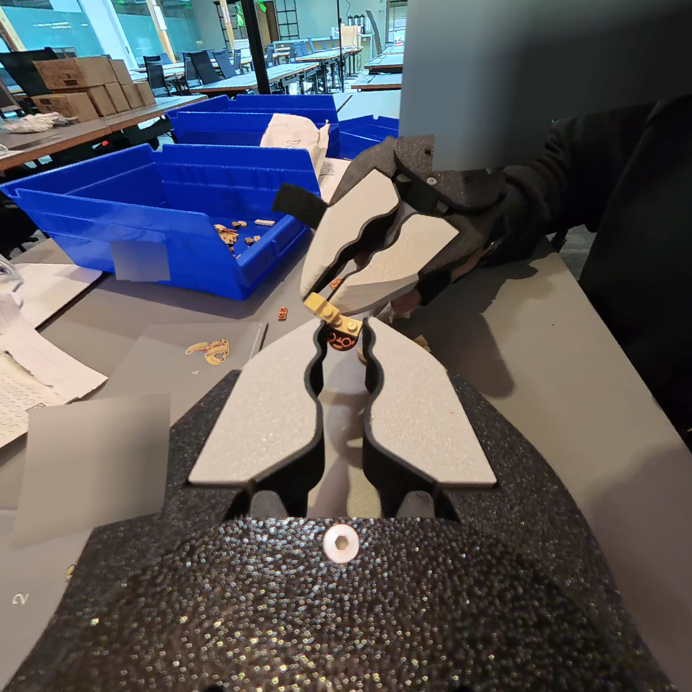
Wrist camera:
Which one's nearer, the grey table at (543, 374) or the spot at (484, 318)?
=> the grey table at (543, 374)
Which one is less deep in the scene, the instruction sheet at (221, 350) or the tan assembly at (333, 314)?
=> the tan assembly
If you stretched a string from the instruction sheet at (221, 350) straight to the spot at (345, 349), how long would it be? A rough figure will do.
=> about 7 inches
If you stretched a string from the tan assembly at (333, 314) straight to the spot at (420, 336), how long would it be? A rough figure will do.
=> about 6 inches
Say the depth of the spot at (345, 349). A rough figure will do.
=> about 6 inches
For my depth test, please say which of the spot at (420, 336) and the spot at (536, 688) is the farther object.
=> the spot at (420, 336)
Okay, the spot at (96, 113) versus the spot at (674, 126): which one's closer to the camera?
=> the spot at (674, 126)
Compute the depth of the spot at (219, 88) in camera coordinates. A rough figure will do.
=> about 123 inches
